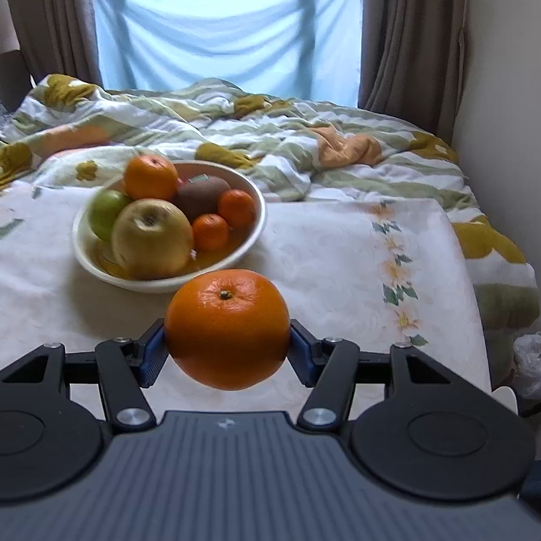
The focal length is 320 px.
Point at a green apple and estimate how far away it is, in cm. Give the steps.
Position in the image: (108, 204)
Edges: (94, 233), (117, 190)
Size in the image = sqrt((117 - 94)^2 + (233 - 190)^2) = 49 px
Real size ≈ 4.6 cm
Depth = focal length * real size / size in the image = 320 * 4.6 / 49 = 30.0 cm
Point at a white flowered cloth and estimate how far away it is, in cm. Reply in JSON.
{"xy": [375, 275], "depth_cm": 27.1}
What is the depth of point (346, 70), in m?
1.194
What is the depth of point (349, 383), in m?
0.069
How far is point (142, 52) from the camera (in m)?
1.315
